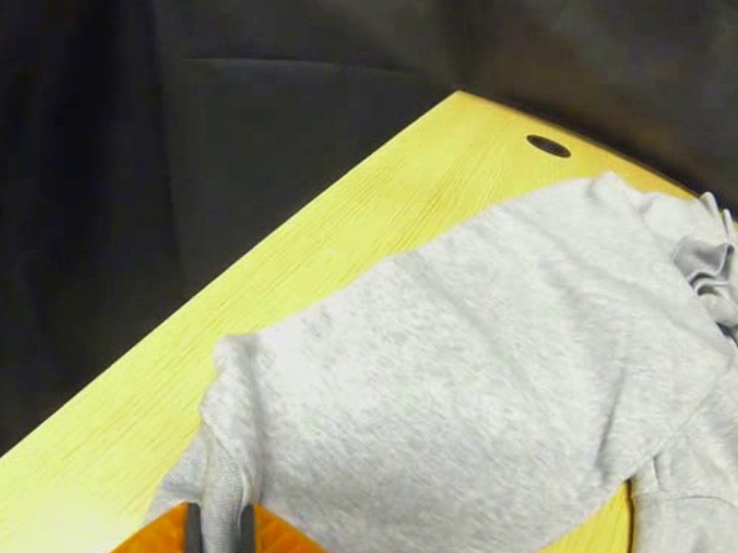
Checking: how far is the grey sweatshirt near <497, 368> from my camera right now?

19.9cm.

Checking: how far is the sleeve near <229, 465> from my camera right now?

13.2cm.

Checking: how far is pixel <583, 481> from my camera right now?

16.2cm.

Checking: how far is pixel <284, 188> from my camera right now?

70.7cm.

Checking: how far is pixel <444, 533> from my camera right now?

13.7cm.

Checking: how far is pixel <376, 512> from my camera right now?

13.8cm.

